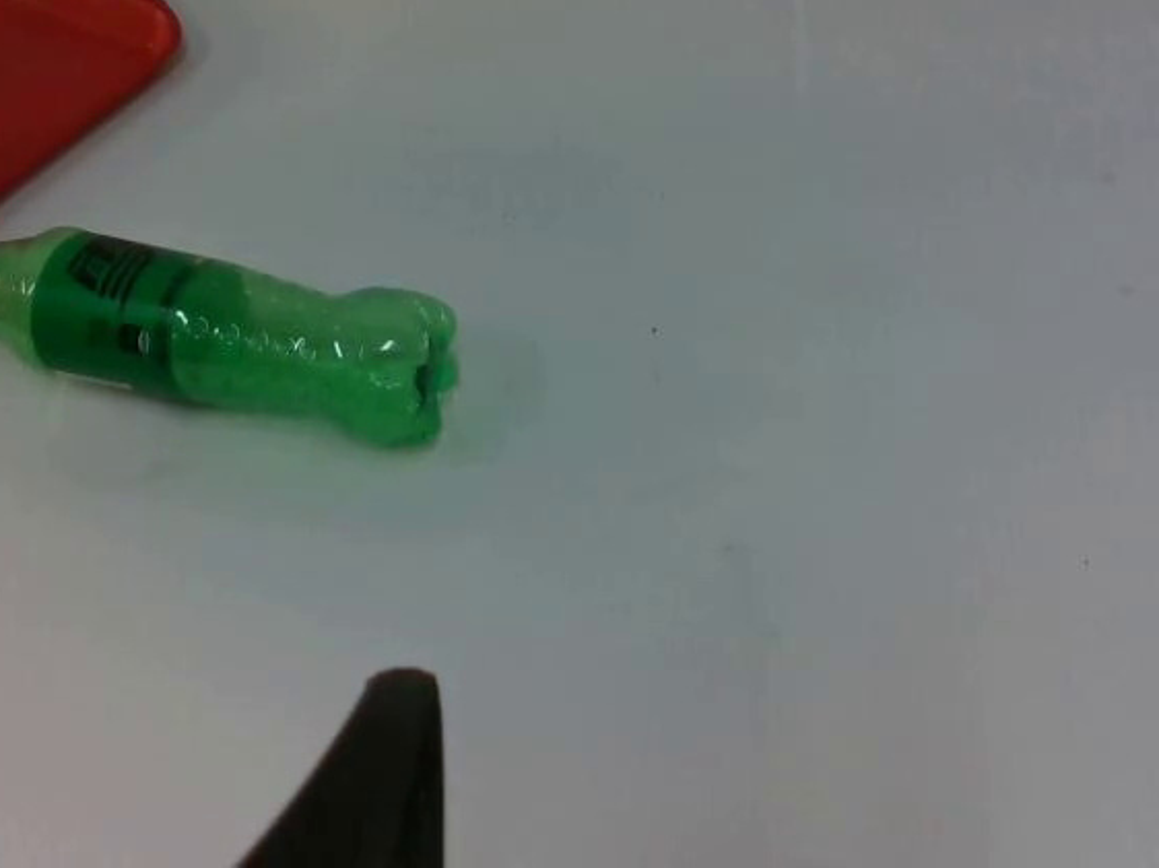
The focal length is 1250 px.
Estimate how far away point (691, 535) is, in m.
0.46
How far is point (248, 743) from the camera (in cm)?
41.4
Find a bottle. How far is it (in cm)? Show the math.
Location: (166, 322)
Endpoints: (154, 393), (184, 254)
Span in pixels = sqrt((184 - 154)^2 + (393 - 254)^2) = 142 px
Physical span: about 5.5 cm
Depth = focal length * physical span / span in pixels = 1250 * 5.5 / 142 = 48.4 cm
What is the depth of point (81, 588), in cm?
45.6
